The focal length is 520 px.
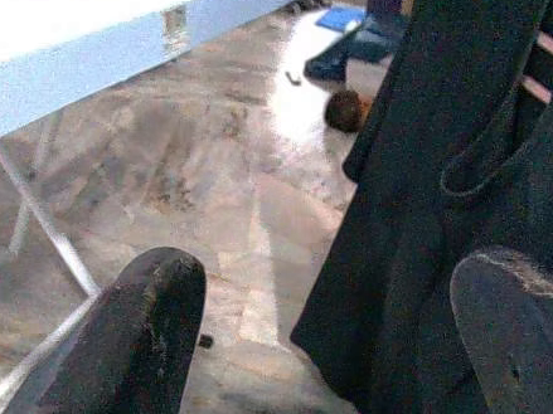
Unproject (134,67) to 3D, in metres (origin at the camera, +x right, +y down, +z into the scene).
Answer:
(-0.090, -0.088, 0.335)

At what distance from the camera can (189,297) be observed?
92 mm

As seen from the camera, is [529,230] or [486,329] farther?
[529,230]

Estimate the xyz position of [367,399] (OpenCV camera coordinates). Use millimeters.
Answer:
(155, 329, 851)

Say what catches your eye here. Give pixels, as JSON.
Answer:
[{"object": "black garment", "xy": [481, 229]}]

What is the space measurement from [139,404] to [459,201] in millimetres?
547

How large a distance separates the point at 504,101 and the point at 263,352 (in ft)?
2.291

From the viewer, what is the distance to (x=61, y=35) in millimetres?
280

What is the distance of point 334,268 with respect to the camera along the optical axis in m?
0.875

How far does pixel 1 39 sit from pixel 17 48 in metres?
0.015

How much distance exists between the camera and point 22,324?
102.2 centimetres

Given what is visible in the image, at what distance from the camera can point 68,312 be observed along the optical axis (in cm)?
105.9

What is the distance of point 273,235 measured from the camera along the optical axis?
4.423 ft

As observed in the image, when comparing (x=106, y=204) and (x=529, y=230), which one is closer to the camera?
(x=529, y=230)

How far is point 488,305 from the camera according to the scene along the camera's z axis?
8.5 cm

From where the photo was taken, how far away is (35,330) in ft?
3.315

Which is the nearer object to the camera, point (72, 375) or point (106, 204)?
point (72, 375)

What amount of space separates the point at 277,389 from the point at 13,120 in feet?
2.690
